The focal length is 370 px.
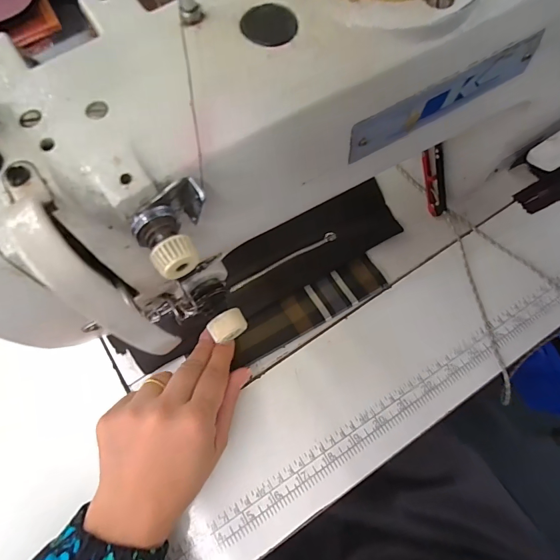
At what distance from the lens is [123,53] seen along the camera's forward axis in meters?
0.142

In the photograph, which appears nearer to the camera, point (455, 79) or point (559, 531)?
point (455, 79)

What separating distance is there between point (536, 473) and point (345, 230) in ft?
3.445

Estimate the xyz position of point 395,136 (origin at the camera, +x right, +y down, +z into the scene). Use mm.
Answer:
(55, -68, 177)

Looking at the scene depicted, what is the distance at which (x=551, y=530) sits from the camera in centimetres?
99.8

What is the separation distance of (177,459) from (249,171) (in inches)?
7.53

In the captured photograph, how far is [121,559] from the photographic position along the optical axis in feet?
0.759

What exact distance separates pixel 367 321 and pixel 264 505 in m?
0.168

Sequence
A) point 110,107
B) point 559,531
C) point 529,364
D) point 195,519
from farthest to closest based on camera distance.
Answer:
point 559,531, point 529,364, point 195,519, point 110,107

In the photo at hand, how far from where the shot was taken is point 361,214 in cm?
35.4

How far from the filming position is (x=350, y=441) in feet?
0.991

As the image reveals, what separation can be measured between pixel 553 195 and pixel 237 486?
0.388 m

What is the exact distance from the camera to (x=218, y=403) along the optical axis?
0.271 m

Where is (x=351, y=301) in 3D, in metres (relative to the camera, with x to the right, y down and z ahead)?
(0.063, 0.019, 0.330)

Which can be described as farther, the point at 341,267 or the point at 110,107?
the point at 341,267

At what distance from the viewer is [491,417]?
1.019 metres

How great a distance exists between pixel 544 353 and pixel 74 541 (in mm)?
826

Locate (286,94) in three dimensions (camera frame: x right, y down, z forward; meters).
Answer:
(0.002, -0.068, 0.137)

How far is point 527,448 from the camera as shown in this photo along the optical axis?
0.989m

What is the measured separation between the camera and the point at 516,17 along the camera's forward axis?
15.8 centimetres

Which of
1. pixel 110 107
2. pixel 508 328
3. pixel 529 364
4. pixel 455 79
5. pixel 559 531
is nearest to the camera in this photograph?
pixel 110 107

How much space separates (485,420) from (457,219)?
907 millimetres
